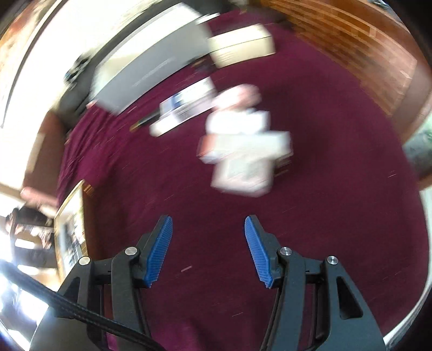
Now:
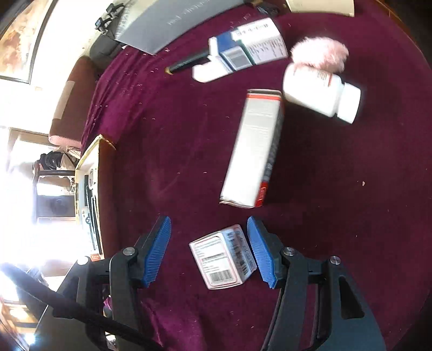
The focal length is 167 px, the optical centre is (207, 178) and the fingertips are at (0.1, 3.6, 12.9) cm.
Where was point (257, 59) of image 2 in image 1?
[198, 111]
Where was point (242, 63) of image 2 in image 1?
[188, 115]
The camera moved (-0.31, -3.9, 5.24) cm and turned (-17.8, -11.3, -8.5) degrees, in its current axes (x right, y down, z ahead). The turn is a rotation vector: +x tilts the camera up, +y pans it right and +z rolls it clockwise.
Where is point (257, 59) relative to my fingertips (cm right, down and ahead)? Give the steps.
Same point in image 1: (198, 111)
Lens distortion: too large to triangulate
Depth by eye ~ 13.6 cm
Right of the camera ~ 5.2 cm
Down from the camera ~ -12.4 cm
From the fingertips = (right, down, depth) - fingertips = (5.2, -12.4, 13.6) - (0.1, 3.6, 12.9) = (5.1, -16.0, 0.7) cm
Between the fingers? no
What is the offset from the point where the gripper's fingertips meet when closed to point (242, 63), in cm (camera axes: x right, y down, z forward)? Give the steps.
Same point in image 1: (188, 115)
Lens distortion: too large to triangulate
Depth by eye ~ 14.4 cm
Right of the camera ~ 3.7 cm
Down from the camera ~ -12.3 cm
From the fingertips = (right, down, depth) - fingertips = (3.7, -12.3, 14.4) - (0.1, 3.6, 12.9) = (3.6, -15.9, 1.5) cm
Between the fingers? no
